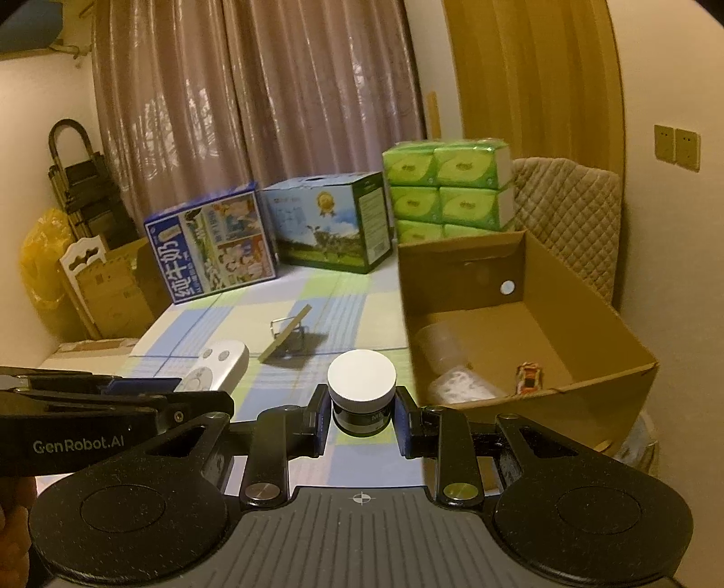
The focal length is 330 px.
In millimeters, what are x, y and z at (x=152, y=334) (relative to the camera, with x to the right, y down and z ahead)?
(-463, 46, 652)

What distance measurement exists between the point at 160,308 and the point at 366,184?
3.631ft

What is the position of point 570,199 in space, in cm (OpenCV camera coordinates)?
(53.0, -28.7, 70.1)

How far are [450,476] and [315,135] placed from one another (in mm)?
1688

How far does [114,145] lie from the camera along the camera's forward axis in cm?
149.8

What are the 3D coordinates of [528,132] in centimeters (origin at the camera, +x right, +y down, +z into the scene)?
(41.8, -44.9, 67.9)

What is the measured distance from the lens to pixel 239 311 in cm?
67.4

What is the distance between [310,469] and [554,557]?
1.104ft

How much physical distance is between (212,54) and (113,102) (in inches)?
29.36

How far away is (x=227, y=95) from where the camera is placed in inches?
52.57

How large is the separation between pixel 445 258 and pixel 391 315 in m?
0.14

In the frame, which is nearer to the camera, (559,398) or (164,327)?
(559,398)

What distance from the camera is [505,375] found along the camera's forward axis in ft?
1.33

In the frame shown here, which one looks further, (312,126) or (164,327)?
(312,126)

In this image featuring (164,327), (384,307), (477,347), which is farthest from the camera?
(164,327)

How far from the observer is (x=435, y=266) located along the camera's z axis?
505 millimetres

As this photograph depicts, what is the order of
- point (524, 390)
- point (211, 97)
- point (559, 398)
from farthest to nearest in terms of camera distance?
1. point (211, 97)
2. point (524, 390)
3. point (559, 398)

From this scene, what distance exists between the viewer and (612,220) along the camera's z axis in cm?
69.2

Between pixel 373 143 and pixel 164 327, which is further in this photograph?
pixel 373 143

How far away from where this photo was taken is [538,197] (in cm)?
71.5

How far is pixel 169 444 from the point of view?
7.1 centimetres

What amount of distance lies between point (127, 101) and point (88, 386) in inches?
83.50

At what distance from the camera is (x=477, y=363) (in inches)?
17.10
